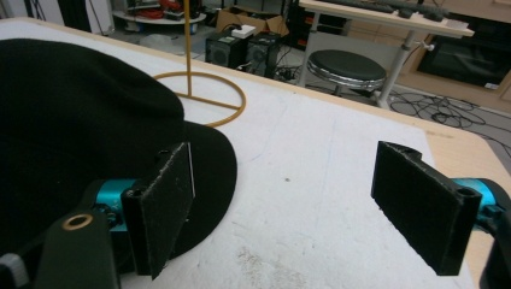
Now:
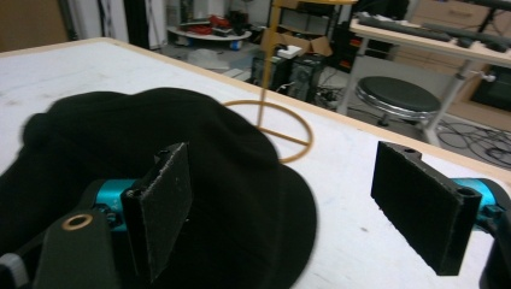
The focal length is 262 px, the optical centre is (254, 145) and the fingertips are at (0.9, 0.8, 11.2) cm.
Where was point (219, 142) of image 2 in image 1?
[93, 88]
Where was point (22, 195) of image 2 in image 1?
out of view
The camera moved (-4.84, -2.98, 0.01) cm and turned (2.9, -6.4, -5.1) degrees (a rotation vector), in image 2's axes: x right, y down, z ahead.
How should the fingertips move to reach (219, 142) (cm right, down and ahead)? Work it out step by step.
In image 1: (93, 88)
Lens distortion: small
Corrected for the turn = (93, 88) rotated by (-2.9, 6.4, 5.1) degrees = (137, 93)
Parallax in x = 137 - 219 = -82 px
Pixels from centre = 137 - 254 = -117 px
Depth = (focal length * move right - pixels from centre * move ahead) / parallax = (262 * (-4.84) - (-117) * 0.01) / (-82) = (-1268.08 - (-1.17)) / (-82) = -1266.91 / (-82) = 15.5 cm
Right of the camera = (x - centre x) * depth / focal length = (219 - 254) * 15.5 / 262 = -2.1 cm
Down from the camera = (y - centre y) * depth / focal length = (142 - 145) * 15.5 / 262 = -0.2 cm
From the fingertips = (right, down, depth) - fingertips = (-2.1, -0.2, 15.5) - (0.9, 0.8, 11.2) = (-3.0, -1.0, 4.3) cm
Would closing now pinch that exact spot? no
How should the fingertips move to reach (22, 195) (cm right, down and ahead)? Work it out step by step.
In image 1: out of view, so can't triangulate
Depth ≈ 13.0 cm
Right of the camera = (x - centre x) * depth / focal length = (22 - 254) * 13.0 / 262 = -11.5 cm
Down from the camera = (y - centre y) * depth / focal length = (195 - 145) * 13.0 / 262 = 2.5 cm
From the fingertips = (right, down, depth) - fingertips = (-11.5, 2.5, 13.0) - (0.9, 0.8, 11.2) = (-12.4, 1.7, 1.8) cm
Would closing now pinch that exact spot? no
